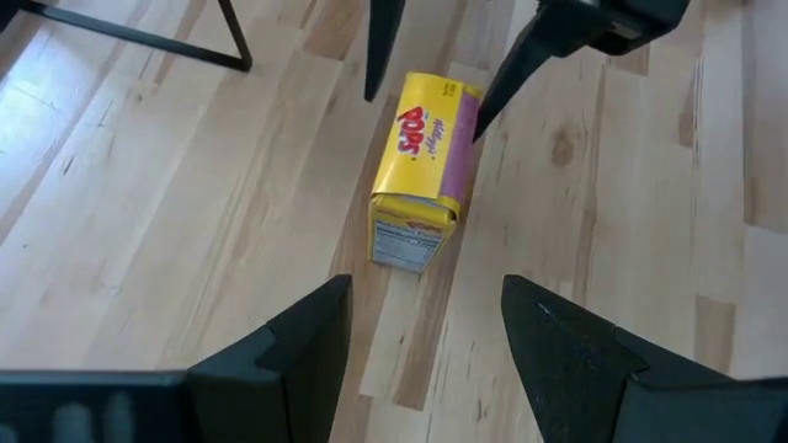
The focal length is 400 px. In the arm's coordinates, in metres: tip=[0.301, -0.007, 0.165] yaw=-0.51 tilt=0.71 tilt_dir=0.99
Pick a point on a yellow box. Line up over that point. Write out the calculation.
Yellow box: pixel (427, 154)
Where the gripper would land: (397, 343)
Gap right in the image ~ 0.006 m
Gap up in the image ~ 0.071 m
Image right, in the arm's axes = (cos(yaw), sin(yaw)) = (cos(-0.51), sin(-0.51)) = (0.873, -0.488)
Image up, in the arm's axes = (-sin(yaw), cos(yaw)) = (0.488, 0.873)
Move = gap right * image right + gap up * image up = 0.006 * (0.873, -0.488) + 0.071 * (0.488, 0.873) = (0.040, 0.059) m
Target = tip + move = (0.301, -0.007) + (0.040, 0.059) = (0.341, 0.052) m
Length of the move = sqrt(0.040**2 + 0.059**2) = 0.071 m
Lined up already (within 0.02 m)? 0.071 >= 0.02, so no
